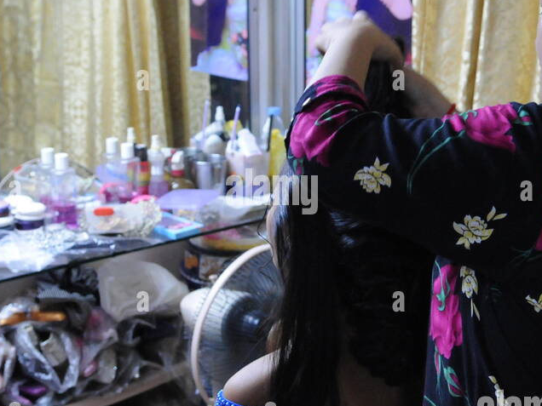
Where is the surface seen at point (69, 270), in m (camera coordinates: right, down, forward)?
(-0.51, 0.17, 2.00)

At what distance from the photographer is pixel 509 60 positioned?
1811 mm

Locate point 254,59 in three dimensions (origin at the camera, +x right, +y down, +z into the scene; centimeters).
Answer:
(-5, -42, 233)

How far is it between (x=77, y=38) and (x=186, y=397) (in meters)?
0.95

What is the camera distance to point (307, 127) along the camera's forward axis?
2.69 feet

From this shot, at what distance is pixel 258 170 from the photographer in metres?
2.16

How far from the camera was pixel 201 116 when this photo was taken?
2.24 metres

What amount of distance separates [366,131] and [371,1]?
4.77 ft

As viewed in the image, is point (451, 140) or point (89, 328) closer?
point (451, 140)

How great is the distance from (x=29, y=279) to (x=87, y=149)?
0.36 meters

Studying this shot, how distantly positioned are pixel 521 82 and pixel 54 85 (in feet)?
3.57

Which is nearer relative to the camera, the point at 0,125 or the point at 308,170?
the point at 308,170

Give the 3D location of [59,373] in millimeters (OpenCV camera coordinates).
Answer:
(-490, 395, 1819)

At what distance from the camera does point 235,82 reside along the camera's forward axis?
2.30m

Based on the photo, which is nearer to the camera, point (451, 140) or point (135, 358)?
point (451, 140)

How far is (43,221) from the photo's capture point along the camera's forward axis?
186cm

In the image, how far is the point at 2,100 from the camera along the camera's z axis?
1.80m

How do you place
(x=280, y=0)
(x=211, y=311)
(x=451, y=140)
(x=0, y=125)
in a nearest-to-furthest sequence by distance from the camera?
(x=451, y=140) < (x=211, y=311) < (x=0, y=125) < (x=280, y=0)

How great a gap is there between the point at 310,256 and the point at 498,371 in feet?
0.94

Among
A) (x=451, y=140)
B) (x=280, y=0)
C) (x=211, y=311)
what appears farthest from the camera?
(x=280, y=0)

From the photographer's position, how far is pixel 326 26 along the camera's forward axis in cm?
105

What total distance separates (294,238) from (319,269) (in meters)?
0.05

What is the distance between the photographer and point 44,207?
1.88 metres
